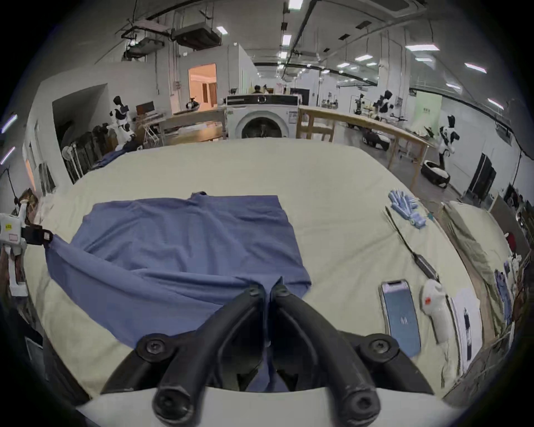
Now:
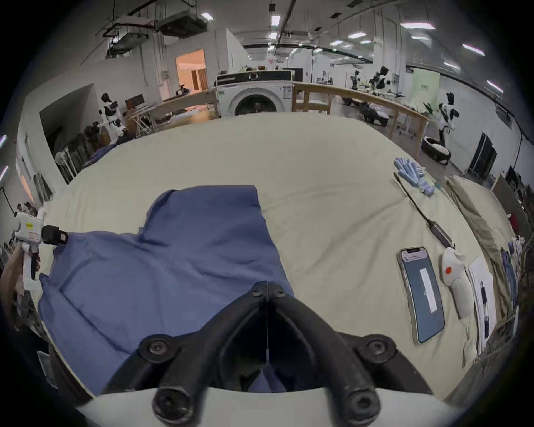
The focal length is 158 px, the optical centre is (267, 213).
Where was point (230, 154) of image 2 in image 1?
[235, 181]
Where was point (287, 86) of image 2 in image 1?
[293, 111]
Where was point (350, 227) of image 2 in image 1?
[338, 261]
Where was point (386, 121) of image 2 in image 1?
[387, 145]
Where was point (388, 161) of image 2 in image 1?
[383, 194]
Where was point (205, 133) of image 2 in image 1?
[212, 155]
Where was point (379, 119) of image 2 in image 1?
[380, 143]
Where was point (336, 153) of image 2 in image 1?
[334, 186]
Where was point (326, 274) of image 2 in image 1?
[312, 302]
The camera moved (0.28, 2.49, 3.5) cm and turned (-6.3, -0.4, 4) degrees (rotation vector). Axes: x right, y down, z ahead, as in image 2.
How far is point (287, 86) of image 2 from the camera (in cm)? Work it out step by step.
Same point in image 1: (293, 111)
Lens distortion: too large to triangulate
Depth: about 94.8 cm
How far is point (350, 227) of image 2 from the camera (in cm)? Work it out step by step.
Same point in image 1: (338, 261)
Lens distortion: too large to triangulate
Depth: about 21.5 cm
